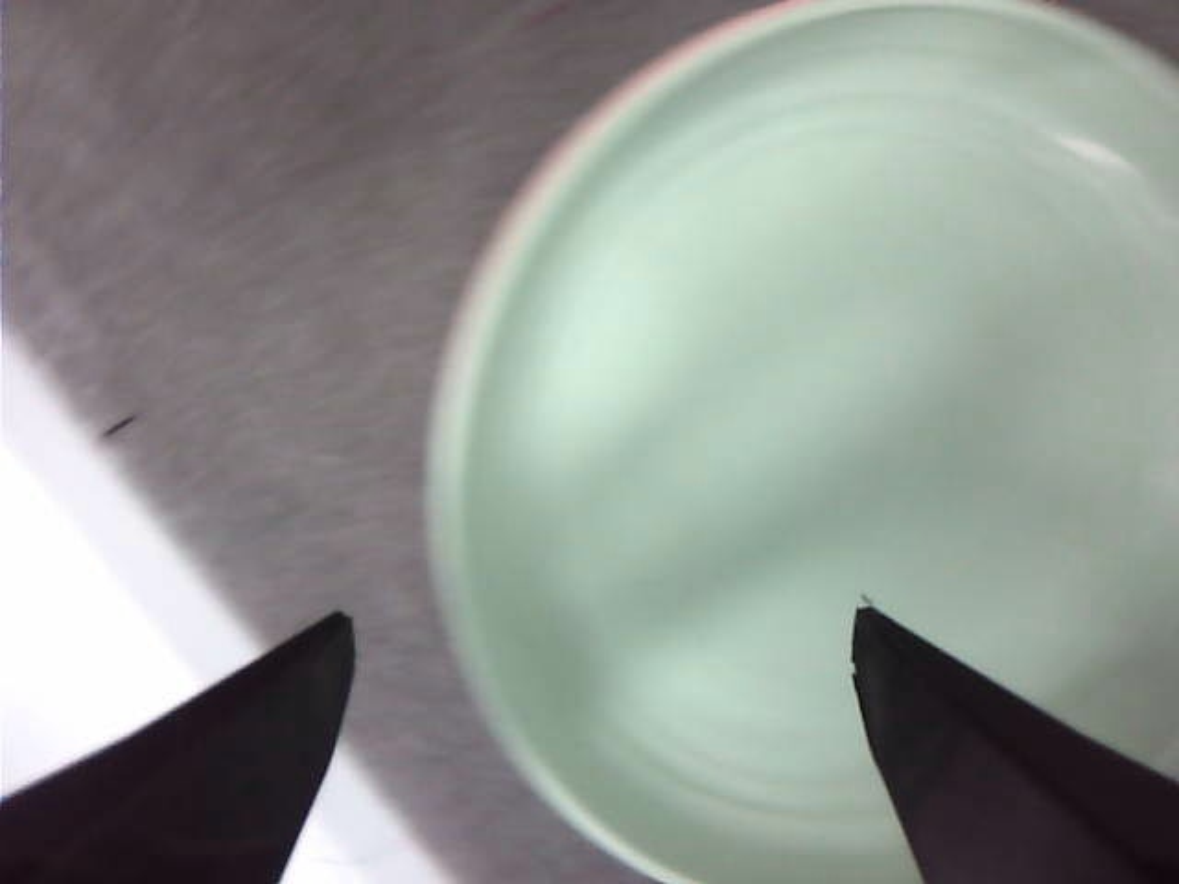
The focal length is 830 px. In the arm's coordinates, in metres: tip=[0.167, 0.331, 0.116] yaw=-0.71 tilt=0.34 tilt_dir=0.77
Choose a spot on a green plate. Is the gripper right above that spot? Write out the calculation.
Green plate: at (817, 332)
Where the gripper would land: (595, 548)
Error right in the image ≈ 0.054 m
Error up in the image ≈ 0.053 m
Image right, in the arm's axes = (cos(yaw), sin(yaw)) = (cos(-0.71), sin(-0.71)) = (0.758, -0.652)
Image up, in the arm's axes = (-sin(yaw), cos(yaw)) = (0.652, 0.758)
Move = error right × image right + error up × image up = 0.054 × (0.758, -0.652) + 0.053 × (0.652, 0.758) = (0.075, 0.005) m
Target = tip + move = (0.167, 0.331) + (0.075, 0.005) = (0.242, 0.336) m
Length of the move = √(0.075² + 0.005²) = 0.075 m
Lined up (within 0.02 m)? 0.075 ≥ 0.02, so no
